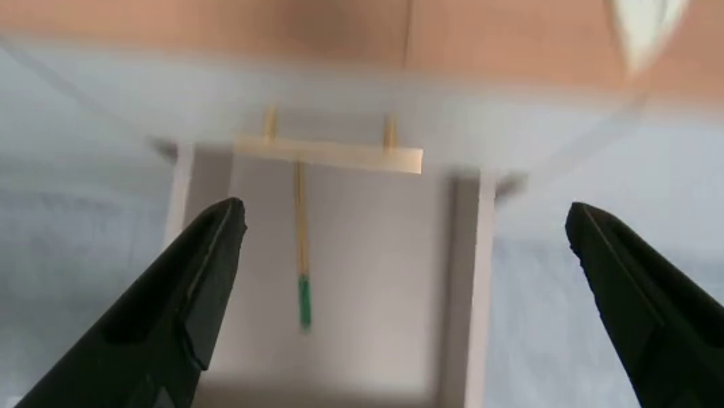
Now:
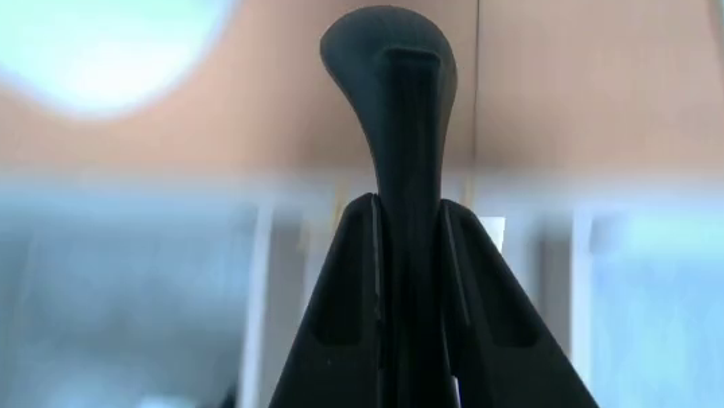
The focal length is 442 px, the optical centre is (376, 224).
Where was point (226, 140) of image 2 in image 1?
[169, 40]
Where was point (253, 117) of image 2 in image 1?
[199, 22]
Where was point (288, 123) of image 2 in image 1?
[235, 32]
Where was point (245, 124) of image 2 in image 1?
[190, 27]
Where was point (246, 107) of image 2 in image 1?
[193, 11]
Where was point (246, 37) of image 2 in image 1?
out of view
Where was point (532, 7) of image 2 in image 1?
out of view
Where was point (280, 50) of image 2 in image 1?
out of view
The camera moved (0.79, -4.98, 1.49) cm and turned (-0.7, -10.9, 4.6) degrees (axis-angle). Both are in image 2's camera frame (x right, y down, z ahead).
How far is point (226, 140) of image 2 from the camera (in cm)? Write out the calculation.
In image 1: (169, 40)
Lens distortion: small
Without the rotation = (169, 40) rotated by (0.7, 10.9, -4.6) degrees = (250, 59)
Parallax in y = 59 − 140 = -81 px
Pixels from centre = 59 − 224 = -165 px
Depth = (focal length × move down − pixels from centre × move ahead) ÷ parallax = (442 × (-4.98) − (-165) × 1.49) ÷ (-81) = (-2201.16 − (-245.85)) ÷ (-81) = -1955.31 ÷ (-81) = 24.1 cm
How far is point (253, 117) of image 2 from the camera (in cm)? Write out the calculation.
In image 1: (199, 22)
Lens distortion: small
Without the rotation = (199, 22) rotated by (0.7, 10.9, -4.6) degrees = (275, 38)
Parallax in y = 38 − 117 = -79 px
Pixels from centre = 38 − 224 = -186 px
Depth = (focal length × move down − pixels from centre × move ahead) ÷ parallax = (442 × (-4.98) − (-186) × 1.49) ÷ (-79) = (-2201.16 − (-277.14)) ÷ (-79) = -1924.02 ÷ (-79) = 24.4 cm
